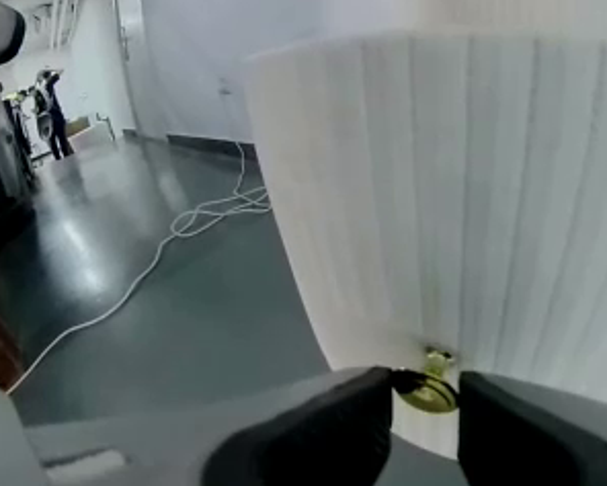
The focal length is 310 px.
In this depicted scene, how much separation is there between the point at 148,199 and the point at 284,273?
1.07 metres

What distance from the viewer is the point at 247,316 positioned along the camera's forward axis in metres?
0.76

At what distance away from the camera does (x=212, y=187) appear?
4.975ft

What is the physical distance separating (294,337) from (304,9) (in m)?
1.09

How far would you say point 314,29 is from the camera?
1.01 metres

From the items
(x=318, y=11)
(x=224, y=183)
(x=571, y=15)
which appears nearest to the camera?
(x=571, y=15)

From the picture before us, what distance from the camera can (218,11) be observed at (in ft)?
4.63

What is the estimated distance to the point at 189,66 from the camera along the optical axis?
1.86m

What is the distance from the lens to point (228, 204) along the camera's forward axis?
1.30m

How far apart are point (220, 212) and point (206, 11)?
1.13 m

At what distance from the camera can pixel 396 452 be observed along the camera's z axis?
0.45 m

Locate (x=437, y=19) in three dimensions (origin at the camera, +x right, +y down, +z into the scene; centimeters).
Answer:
(11.9, -23.1, 25.1)

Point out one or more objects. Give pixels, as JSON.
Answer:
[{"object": "knob", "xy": [429, 398]}]

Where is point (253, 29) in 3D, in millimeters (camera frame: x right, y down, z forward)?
(-281, -916, 1265)

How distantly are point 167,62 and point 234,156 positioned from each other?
100.8cm

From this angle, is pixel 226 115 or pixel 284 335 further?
pixel 226 115

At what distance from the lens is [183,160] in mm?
2034

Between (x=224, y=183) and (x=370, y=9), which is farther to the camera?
(x=224, y=183)
